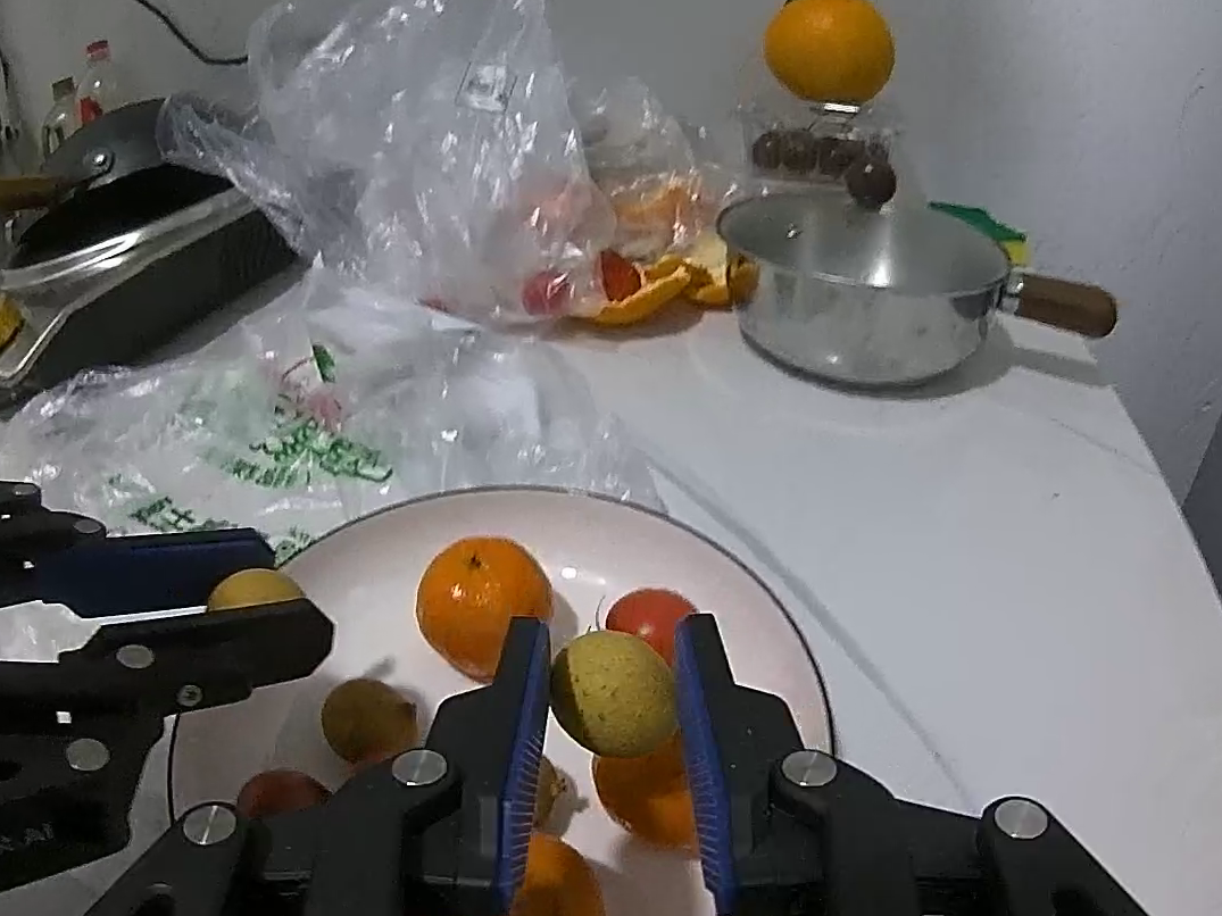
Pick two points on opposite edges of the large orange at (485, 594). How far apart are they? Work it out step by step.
True span ~ 3.9 cm
Endpoints: (433, 647), (528, 552)
Span in the image = sqrt((528 - 433)**2 + (647 - 552)**2) = 134 px
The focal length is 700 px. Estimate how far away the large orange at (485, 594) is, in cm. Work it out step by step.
Distance = focal length * true span / span in the image = 700 * 3.9 / 134 = 20.4 cm
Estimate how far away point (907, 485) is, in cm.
28.4
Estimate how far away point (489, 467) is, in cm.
29.0
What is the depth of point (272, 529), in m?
0.279
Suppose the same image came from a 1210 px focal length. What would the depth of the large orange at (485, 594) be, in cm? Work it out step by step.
Distance = focal length * true span / span in the image = 1210 * 3.9 / 134 = 35.2 cm
